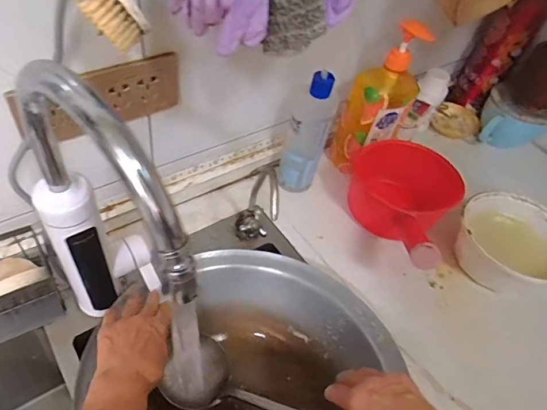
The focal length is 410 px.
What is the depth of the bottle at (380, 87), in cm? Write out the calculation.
Endpoints: (421, 23), (339, 169)
Actual size ≈ 27.7 cm
Size in the image = √((421 - 339)² + (169 - 23)²) = 167 px
Depth = focal length × actual size / size in the image = 410 × 27.7 / 167 = 68.0 cm
